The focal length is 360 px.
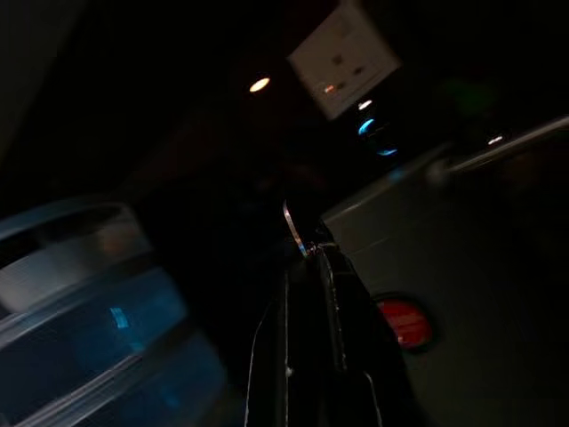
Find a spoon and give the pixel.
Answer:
(291,221)

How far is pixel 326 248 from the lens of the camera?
0.339ft

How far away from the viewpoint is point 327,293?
0.267ft

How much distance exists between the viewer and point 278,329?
0.242ft

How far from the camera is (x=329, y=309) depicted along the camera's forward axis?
7.6cm

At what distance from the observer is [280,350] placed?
0.226ft
